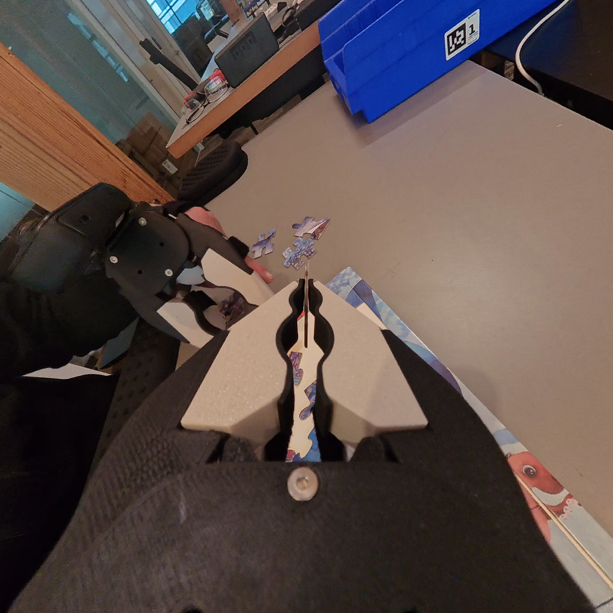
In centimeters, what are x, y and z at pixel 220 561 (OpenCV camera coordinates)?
(-1.3, 4.0, 4.0)

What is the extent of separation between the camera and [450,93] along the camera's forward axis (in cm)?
33.4

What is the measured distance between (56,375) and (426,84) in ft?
2.916

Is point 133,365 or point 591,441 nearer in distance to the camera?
point 591,441

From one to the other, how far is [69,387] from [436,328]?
0.482 m

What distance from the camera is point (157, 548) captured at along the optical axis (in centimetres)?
4.1

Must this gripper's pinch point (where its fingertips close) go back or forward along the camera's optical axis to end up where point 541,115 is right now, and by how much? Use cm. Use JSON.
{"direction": "forward", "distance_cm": 9.6}

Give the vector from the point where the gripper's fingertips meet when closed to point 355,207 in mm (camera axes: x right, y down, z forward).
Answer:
(61, -109, 168)

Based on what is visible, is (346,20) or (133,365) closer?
(133,365)

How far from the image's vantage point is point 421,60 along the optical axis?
34.0 centimetres

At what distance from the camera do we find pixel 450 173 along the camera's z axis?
271 millimetres

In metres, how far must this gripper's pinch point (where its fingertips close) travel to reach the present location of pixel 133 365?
0.340

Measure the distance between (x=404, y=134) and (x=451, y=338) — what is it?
294mm

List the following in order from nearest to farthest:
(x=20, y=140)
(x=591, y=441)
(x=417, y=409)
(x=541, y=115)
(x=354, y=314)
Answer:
(x=417, y=409) → (x=354, y=314) → (x=591, y=441) → (x=541, y=115) → (x=20, y=140)

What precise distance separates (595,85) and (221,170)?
542 mm

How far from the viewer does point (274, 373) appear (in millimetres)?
77

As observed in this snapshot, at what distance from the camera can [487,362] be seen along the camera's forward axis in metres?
0.176

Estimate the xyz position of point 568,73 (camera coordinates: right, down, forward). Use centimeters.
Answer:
(26.0, -23.0, 25.5)

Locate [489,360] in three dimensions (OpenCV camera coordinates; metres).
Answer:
(0.125, 0.037, 0.176)

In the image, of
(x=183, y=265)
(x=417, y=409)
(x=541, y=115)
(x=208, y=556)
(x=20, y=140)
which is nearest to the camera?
(x=208, y=556)

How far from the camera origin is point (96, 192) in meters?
0.172

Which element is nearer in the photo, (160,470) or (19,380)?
(160,470)

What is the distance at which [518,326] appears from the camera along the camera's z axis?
0.581 feet

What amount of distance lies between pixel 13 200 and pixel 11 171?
1659mm

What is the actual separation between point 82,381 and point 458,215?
54.7 centimetres

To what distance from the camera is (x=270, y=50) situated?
53.1cm

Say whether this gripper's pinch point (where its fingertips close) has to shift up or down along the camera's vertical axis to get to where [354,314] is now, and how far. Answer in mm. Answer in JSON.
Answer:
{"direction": "down", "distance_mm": 18}
